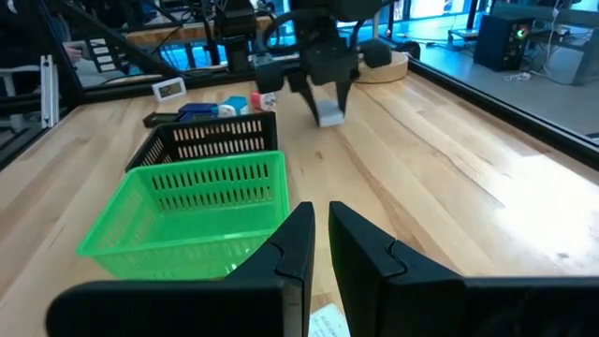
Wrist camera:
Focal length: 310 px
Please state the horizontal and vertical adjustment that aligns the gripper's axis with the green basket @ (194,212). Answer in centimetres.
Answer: 12.0 to the left, then 10.1 down
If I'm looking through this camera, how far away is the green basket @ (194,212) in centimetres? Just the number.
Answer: 32.1
